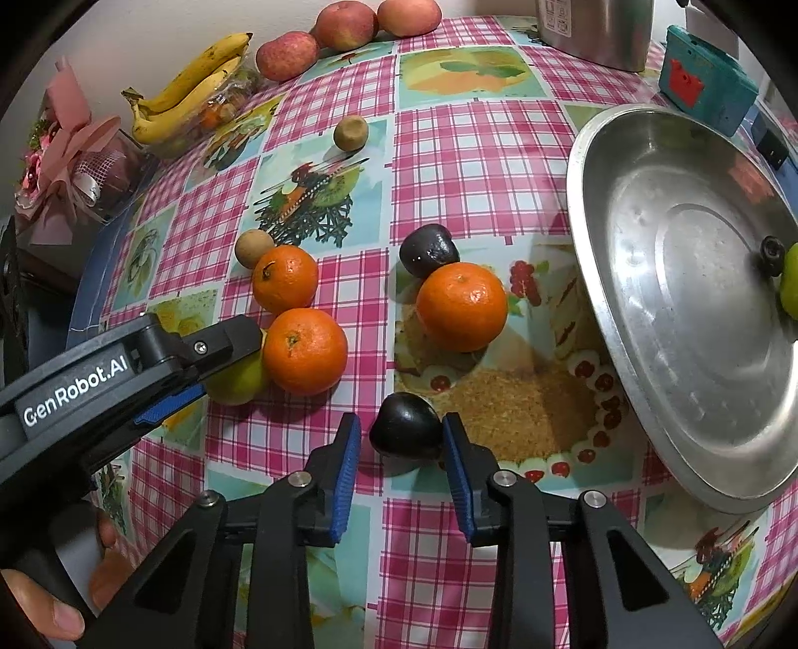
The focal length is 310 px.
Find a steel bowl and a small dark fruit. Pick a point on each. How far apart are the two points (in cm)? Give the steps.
Steel bowl: pixel (624, 164), depth ~ 11.7 cm
Small dark fruit: pixel (405, 429), depth ~ 11.2 cm
Difference across the image ~ 18.6 cm
Depth difference = 11.7 - 11.2 = 0.5 cm
Distance = sqrt(difference across the image**2 + depth difference**2) = sqrt(18.6**2 + 0.5**2) = 18.6 cm
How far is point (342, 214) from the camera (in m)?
0.170
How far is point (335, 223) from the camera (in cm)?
17.0
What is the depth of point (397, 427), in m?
0.112
